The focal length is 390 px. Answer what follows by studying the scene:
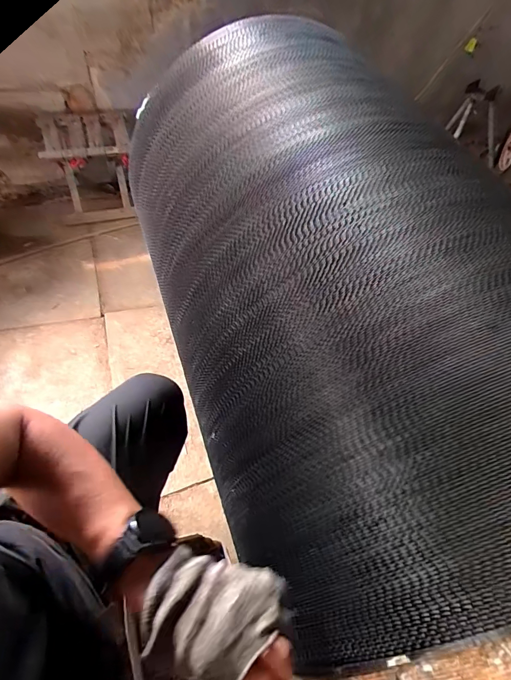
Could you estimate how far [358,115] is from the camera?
54.7 centimetres

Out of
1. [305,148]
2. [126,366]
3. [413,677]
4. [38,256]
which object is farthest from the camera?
[38,256]

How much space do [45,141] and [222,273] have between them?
123.8 cm

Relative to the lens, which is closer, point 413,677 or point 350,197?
point 413,677

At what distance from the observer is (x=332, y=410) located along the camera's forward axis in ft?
1.28

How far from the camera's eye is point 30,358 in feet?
3.55

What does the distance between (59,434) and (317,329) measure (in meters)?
0.30

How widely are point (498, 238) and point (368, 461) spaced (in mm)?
284

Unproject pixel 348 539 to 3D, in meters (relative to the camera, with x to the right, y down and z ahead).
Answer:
(0.084, 0.180, 0.350)

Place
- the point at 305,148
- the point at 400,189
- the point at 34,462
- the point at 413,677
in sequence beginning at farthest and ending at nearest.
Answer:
the point at 305,148, the point at 400,189, the point at 34,462, the point at 413,677

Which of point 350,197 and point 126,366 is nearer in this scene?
point 350,197

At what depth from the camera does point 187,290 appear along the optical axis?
60.4 centimetres

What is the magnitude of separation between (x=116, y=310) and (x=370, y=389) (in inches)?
39.95

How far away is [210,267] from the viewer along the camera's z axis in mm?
559

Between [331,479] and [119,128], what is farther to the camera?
[119,128]

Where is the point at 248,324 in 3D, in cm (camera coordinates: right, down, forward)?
(-0.9, -1.9, 48.7)

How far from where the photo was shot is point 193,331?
23.23 inches

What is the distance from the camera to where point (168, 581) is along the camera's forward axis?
34.3 cm

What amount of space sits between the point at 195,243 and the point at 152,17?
46.70 inches

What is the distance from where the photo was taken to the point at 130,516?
380 millimetres

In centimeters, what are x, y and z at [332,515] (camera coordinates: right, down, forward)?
(7.2, 16.5, 36.5)

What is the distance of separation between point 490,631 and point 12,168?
5.958 ft

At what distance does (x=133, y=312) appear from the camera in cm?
122.0
